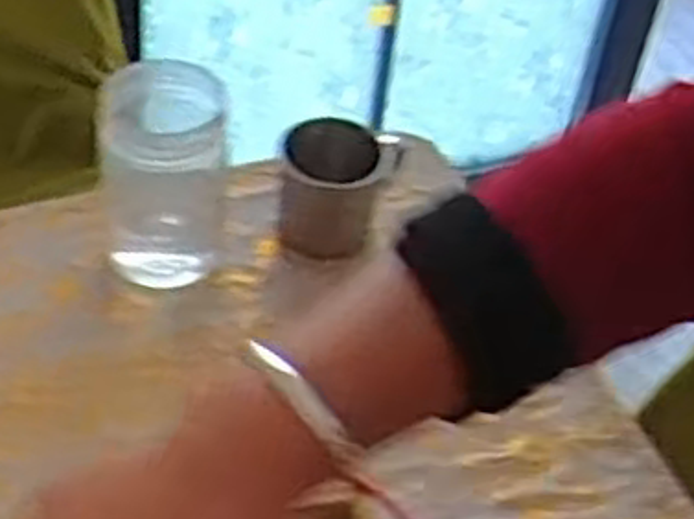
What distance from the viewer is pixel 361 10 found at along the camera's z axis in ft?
5.570

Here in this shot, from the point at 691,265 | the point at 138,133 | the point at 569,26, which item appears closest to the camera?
the point at 691,265

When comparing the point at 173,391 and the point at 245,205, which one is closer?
the point at 173,391

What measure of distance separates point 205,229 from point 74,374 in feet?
0.459

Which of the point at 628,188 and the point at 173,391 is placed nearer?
the point at 628,188

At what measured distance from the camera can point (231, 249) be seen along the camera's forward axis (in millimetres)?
869

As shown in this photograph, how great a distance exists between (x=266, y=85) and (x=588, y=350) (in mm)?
1332

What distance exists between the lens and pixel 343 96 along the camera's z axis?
5.878 ft

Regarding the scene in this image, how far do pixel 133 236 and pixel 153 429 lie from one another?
0.143 meters

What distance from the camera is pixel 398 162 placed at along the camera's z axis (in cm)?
90.1

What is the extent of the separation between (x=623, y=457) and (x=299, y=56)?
3.464ft

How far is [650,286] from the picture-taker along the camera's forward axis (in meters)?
0.416

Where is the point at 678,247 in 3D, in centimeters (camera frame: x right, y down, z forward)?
(10.9, -0.4, 40.9)

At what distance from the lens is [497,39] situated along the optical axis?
6.047 ft

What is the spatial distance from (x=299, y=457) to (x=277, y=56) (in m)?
1.375

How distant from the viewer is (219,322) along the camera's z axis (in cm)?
80.8

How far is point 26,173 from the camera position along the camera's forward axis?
135.5 centimetres

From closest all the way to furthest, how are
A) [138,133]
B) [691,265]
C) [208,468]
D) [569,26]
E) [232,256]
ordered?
[208,468], [691,265], [138,133], [232,256], [569,26]

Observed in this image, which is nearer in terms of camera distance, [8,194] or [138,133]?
[138,133]

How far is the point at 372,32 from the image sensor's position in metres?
1.734

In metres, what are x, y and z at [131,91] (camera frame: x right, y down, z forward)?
(-0.144, -0.112, 0.817)

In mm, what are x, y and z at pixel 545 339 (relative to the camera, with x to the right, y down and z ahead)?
(67, 27, 423)

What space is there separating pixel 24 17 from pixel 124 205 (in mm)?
505
